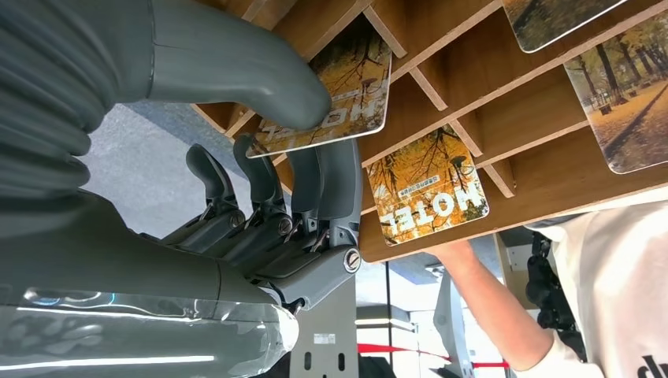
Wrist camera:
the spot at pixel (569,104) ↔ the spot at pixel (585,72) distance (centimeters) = 1.1
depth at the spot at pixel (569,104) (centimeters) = 10.2
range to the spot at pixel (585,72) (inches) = 3.7
